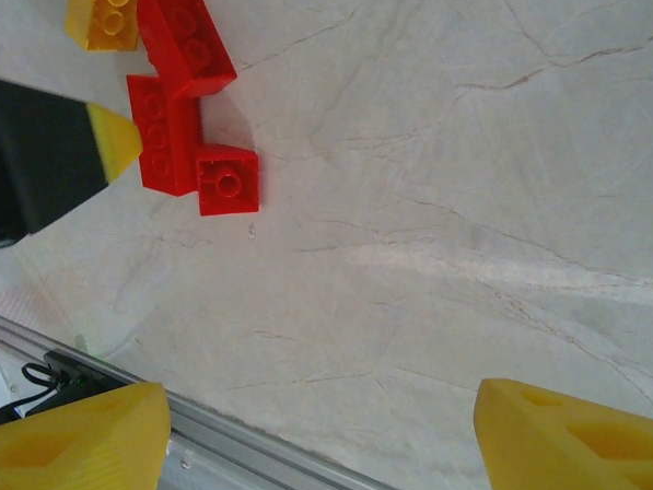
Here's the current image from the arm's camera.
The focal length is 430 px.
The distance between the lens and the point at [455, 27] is 15.9 centimeters.
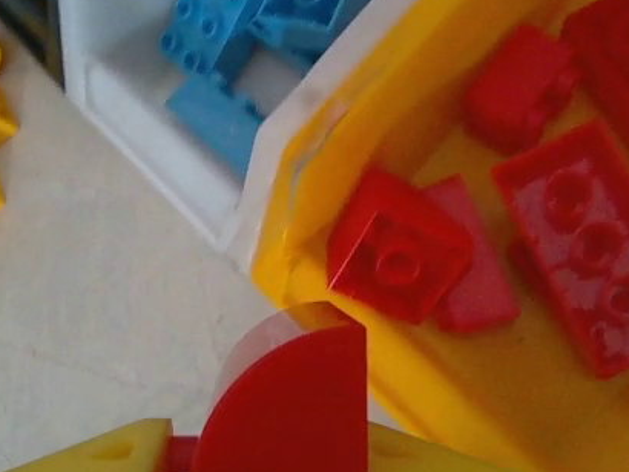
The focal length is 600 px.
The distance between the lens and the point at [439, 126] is 21.5 centimeters.
